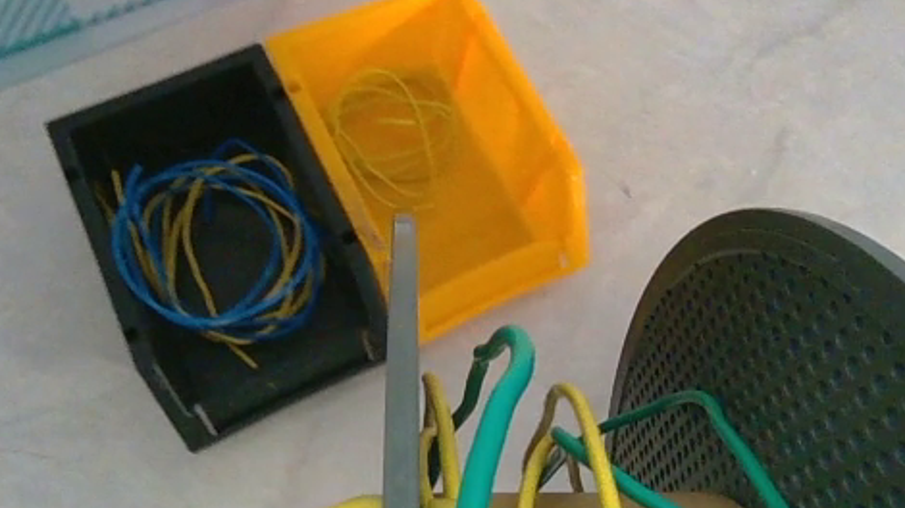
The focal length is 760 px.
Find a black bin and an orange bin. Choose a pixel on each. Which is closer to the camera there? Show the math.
Black bin: pixel (93, 156), depth: about 40.1 cm
Orange bin: pixel (526, 204), depth: about 46.2 cm
Comparison: 40.1 < 46.2
Closer: black bin
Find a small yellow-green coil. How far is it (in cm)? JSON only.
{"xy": [391, 137], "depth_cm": 47.3}
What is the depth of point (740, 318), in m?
0.136
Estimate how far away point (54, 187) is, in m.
0.458
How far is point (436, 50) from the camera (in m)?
0.466
